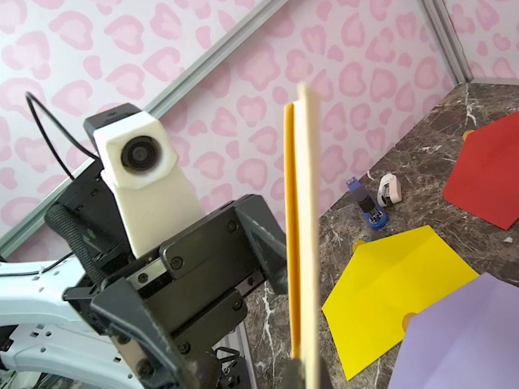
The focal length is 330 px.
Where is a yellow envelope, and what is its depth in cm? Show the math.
Location: (407, 269)
Opposite edges: (331, 333), (443, 240)
Size in the image = √((443 − 331)² + (333 − 240)²) = 146 px
Real size ≈ 21.9 cm
Depth = focal length × real size / size in the image = 330 × 21.9 / 146 = 49.5 cm
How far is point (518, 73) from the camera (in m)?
0.682
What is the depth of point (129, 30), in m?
0.594
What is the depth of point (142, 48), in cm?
60.8
